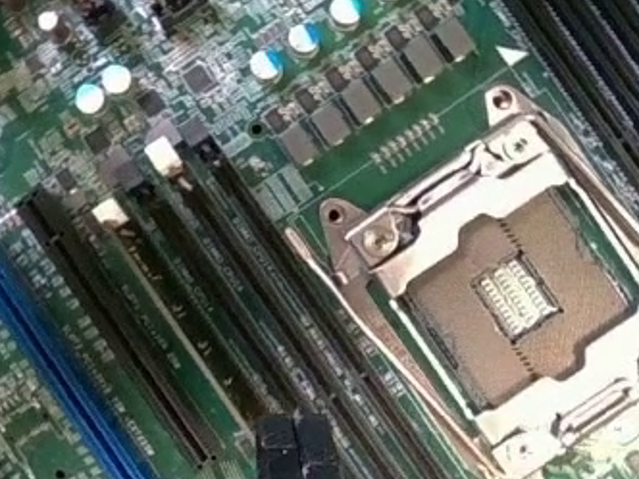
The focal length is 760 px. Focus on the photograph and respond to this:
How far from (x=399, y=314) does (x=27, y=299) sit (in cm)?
10.2

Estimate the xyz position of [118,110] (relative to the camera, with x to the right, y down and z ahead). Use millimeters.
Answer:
(-57, -37, 210)

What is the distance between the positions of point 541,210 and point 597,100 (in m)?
0.033

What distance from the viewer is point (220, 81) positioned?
0.212 metres

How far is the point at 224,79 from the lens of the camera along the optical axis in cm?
21.2

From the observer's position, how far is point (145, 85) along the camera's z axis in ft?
0.691

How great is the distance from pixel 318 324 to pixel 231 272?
2.8 centimetres

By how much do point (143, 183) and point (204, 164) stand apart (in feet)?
0.070

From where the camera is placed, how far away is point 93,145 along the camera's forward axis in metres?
0.210

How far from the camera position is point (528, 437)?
0.699 feet

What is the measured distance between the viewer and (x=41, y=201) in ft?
0.657

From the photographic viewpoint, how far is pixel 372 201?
0.706ft

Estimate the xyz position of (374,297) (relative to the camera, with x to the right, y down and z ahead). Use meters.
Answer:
(0.015, 0.016, 0.213)

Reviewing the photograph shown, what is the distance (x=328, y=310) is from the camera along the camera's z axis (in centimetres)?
21.1

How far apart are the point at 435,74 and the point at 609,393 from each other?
9.9 centimetres

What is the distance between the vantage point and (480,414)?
0.695 feet

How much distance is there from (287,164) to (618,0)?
0.101 m

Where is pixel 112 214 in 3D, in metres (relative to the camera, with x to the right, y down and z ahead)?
(-0.053, -0.006, 0.189)
